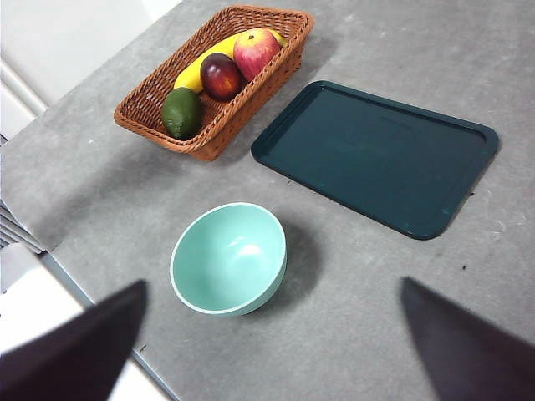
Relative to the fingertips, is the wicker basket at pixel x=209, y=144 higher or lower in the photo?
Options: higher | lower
higher

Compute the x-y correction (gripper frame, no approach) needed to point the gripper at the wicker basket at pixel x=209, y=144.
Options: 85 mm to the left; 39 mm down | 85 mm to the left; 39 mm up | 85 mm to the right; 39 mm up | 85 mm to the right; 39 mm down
85 mm to the left; 39 mm down

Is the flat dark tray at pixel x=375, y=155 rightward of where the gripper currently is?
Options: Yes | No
Yes

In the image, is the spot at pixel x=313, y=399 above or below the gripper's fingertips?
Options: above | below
below

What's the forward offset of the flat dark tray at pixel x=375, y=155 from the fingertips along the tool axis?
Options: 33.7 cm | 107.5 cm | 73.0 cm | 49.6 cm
33.7 cm

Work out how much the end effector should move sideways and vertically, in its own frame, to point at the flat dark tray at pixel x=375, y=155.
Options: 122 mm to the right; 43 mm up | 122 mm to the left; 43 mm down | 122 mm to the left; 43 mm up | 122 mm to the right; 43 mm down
122 mm to the right; 43 mm down

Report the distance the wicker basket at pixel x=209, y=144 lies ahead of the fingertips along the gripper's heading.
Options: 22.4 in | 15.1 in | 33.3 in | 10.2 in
15.1 in

